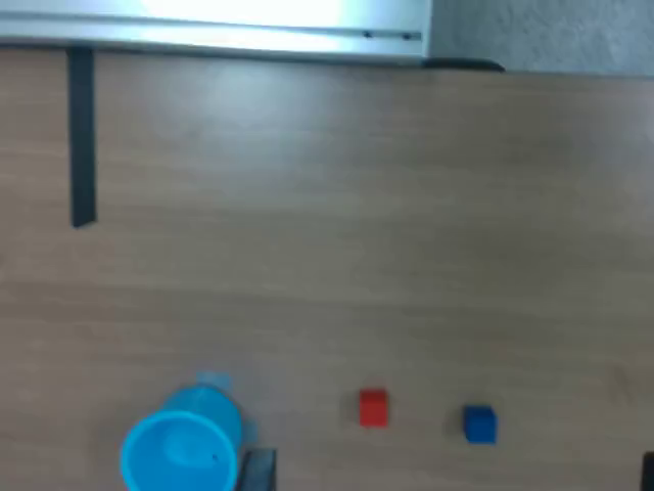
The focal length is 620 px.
1. Give me the range from the camera to the spot at pixel x=521, y=174.
About 55 cm.
2. For this image, determine the depth of the spot at pixel x=148, y=403.
60 cm or so.
3. Tell me how far into the scene the spot at pixel x=308, y=431 sits, measured from the camera.
That's 60 cm.
4. Quick one: depth of the spot at pixel x=196, y=385?
60 cm.
5. Work out how far the spot at pixel x=439, y=74 is from the camera's viewpoint.
Its depth is about 53 cm.
